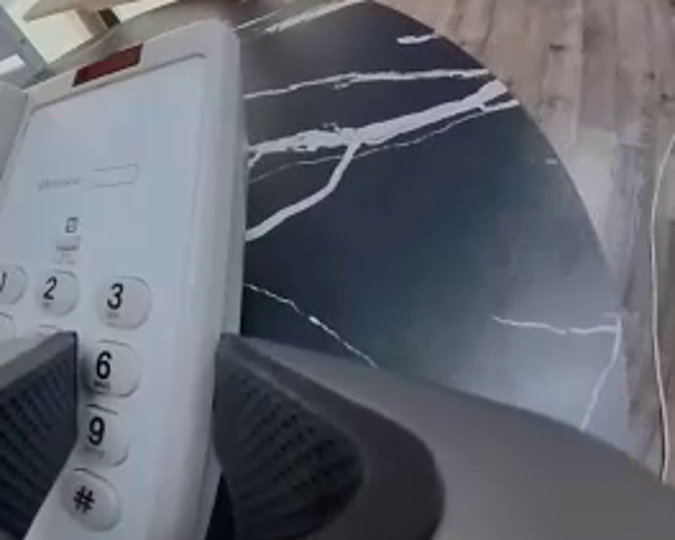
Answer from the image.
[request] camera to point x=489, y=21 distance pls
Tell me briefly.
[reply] From the viewpoint of this photo, point x=489, y=21 is 1247 mm away.
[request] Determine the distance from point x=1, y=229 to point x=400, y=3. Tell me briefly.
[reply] The 3D distance between point x=1, y=229 and point x=400, y=3 comes to 1700 mm.
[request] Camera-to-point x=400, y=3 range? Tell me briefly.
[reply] The depth of point x=400, y=3 is 1411 mm.
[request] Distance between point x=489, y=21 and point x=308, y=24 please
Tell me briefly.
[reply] The real-world distance between point x=489, y=21 and point x=308, y=24 is approximately 1297 mm.
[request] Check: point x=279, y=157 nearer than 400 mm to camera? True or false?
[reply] true
